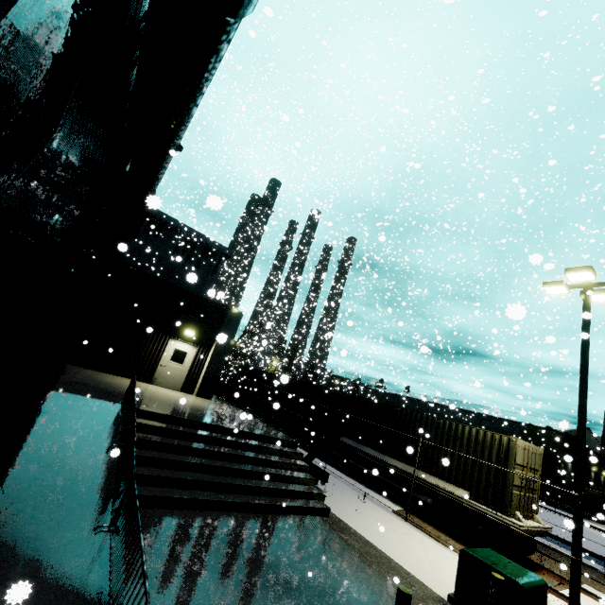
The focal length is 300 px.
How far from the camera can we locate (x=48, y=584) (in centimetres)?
371

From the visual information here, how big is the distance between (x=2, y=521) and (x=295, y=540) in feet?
19.2

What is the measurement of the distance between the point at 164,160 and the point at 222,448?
9.11 metres

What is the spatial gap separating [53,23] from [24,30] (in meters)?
0.45

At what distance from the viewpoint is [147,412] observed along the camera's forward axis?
29.8ft

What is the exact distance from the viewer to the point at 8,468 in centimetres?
503

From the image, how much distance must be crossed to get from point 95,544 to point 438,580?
8329 millimetres

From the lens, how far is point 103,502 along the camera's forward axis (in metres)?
5.21

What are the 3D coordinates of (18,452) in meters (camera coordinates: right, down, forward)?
(-5.11, 2.69, 5.44)

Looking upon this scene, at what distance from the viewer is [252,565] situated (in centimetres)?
588

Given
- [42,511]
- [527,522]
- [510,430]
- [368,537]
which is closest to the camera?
[42,511]

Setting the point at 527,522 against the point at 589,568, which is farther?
the point at 589,568

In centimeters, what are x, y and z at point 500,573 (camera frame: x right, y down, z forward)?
(425, 581, 649)

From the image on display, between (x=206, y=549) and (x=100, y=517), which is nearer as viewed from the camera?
(x=100, y=517)

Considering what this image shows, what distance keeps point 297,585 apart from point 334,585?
893 millimetres

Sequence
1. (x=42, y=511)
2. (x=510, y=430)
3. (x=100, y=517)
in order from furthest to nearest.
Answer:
(x=510, y=430)
(x=100, y=517)
(x=42, y=511)

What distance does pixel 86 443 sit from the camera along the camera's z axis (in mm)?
6457

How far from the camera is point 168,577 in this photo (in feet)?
16.0

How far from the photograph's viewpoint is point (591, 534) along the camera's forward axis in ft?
79.6

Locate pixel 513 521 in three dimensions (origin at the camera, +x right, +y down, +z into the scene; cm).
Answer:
(703, 729, 1007)

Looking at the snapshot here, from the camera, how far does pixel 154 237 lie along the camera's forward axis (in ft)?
100

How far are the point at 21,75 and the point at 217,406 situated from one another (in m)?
14.2

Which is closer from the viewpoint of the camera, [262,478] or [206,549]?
[206,549]
